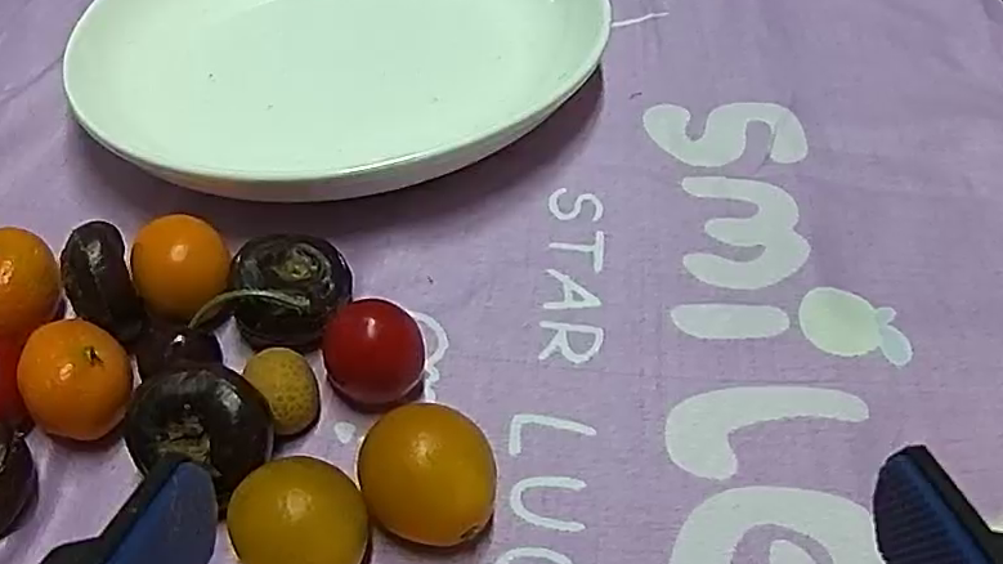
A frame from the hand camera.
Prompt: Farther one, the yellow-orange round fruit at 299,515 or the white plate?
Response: white plate

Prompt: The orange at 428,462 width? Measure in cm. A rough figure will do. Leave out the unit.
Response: 4

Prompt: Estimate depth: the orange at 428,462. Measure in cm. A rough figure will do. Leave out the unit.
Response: 19

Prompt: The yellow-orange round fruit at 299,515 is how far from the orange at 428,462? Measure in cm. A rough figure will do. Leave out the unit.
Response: 3

